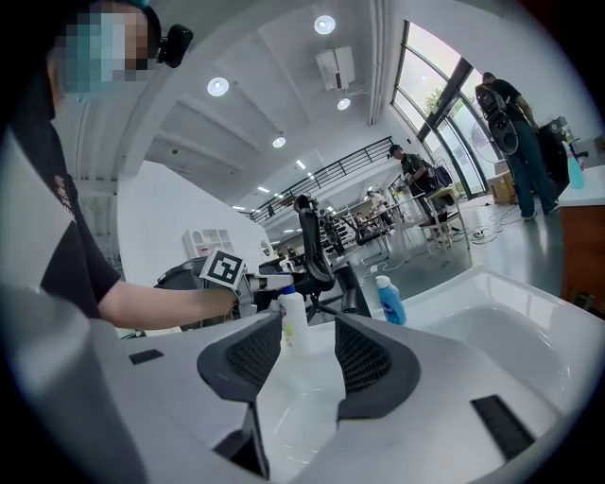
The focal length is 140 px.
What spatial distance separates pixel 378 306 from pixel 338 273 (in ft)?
3.58

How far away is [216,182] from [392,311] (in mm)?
8249

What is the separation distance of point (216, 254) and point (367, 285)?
5.545 ft

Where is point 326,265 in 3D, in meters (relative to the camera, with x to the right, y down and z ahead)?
(0.183, 0.188, 1.213)

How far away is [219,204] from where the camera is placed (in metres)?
3.39

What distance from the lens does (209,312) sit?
0.693 feet

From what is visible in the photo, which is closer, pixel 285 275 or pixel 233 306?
pixel 233 306

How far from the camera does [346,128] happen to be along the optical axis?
5.33 metres

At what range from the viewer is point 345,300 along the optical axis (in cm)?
24.7

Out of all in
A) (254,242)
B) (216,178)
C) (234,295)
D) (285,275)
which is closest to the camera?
(234,295)

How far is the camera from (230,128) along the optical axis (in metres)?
4.18

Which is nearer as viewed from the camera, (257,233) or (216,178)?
(257,233)

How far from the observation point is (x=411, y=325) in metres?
0.23

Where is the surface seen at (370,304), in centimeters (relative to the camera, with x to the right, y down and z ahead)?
(59.7, 56.8, 119.3)

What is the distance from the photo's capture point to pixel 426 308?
0.25 metres

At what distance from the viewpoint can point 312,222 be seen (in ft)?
4.04

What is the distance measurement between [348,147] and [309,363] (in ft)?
23.99

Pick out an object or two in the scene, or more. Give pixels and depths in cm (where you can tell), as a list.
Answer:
- white sink (529,313)
- bottle (292,320): 29.2 cm
